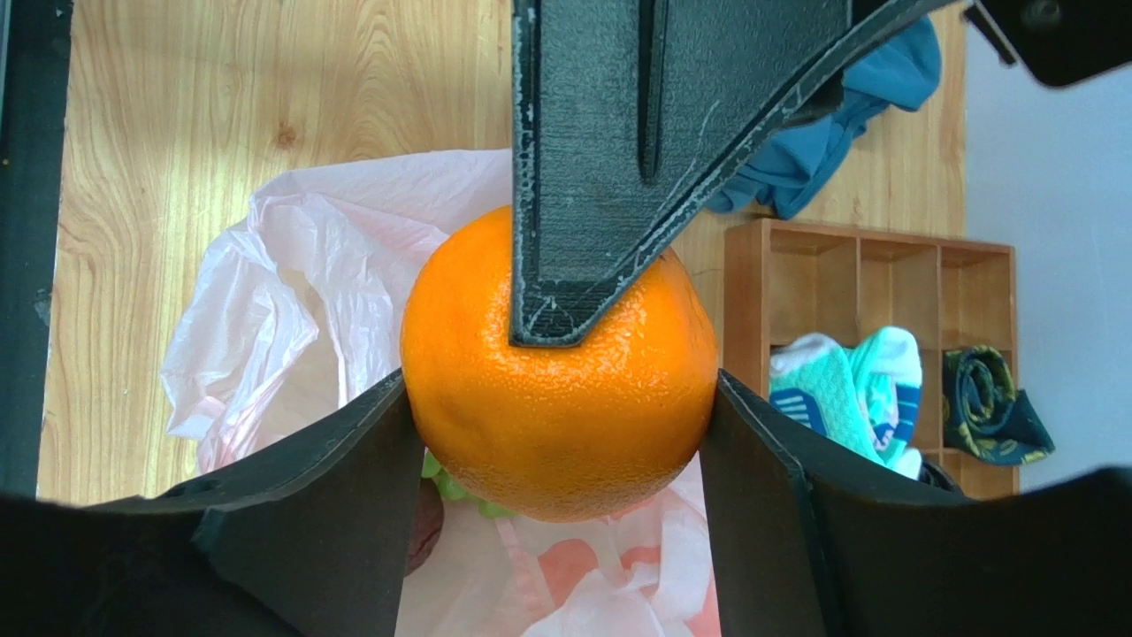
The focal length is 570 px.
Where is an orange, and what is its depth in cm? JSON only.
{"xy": [557, 379], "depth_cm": 10.8}
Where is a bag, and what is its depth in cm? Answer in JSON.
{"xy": [292, 304], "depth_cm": 20.0}
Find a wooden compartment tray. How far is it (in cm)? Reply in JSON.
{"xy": [852, 285], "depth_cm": 44.0}
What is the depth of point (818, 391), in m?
0.388
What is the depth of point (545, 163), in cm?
9.9
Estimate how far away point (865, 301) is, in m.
0.491
